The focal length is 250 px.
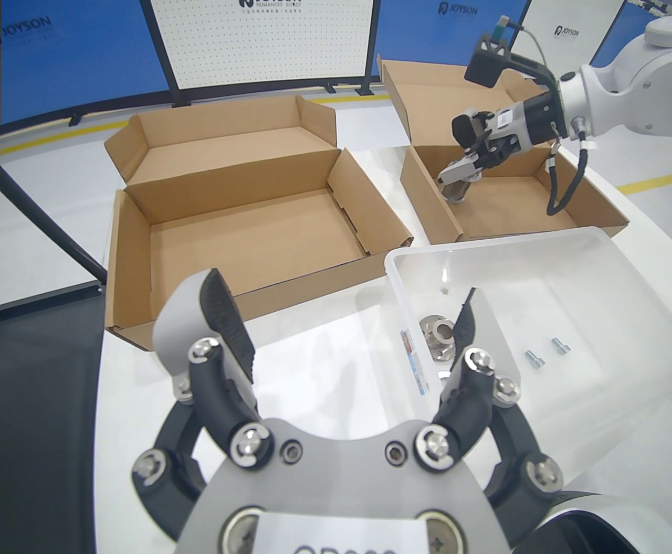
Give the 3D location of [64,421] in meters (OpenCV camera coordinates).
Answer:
(-0.365, 0.194, 0.310)

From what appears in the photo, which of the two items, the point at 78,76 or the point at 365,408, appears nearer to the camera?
the point at 365,408

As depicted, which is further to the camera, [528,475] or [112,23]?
[112,23]

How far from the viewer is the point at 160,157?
423 millimetres

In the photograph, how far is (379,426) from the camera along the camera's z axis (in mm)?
260

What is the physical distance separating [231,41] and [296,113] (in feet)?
5.132

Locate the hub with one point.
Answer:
(457,192)

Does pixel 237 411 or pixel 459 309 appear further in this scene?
pixel 459 309

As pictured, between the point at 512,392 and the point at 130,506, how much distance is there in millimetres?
324

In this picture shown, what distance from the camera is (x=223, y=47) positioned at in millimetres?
1463

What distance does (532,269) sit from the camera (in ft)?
1.162

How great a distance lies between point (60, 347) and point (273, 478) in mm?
548

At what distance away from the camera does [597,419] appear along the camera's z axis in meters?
0.264

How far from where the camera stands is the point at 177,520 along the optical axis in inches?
2.21

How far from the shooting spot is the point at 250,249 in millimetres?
369

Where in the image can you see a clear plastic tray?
[492, 245]

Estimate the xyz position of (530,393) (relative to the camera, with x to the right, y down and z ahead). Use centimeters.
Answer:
(23.3, 13.4, 28.1)

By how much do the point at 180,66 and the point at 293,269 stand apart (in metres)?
1.934

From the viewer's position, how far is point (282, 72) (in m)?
1.683
